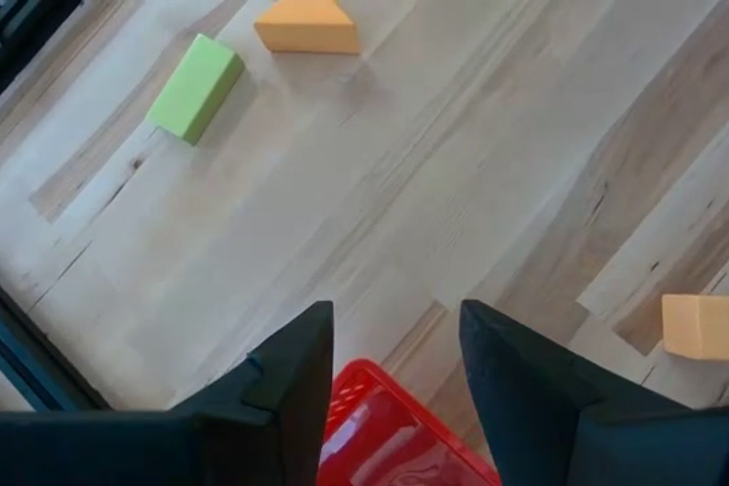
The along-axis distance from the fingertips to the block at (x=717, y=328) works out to 8 centimetres.
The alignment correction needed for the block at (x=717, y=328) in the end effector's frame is 15 centimetres to the right and 5 centimetres down.
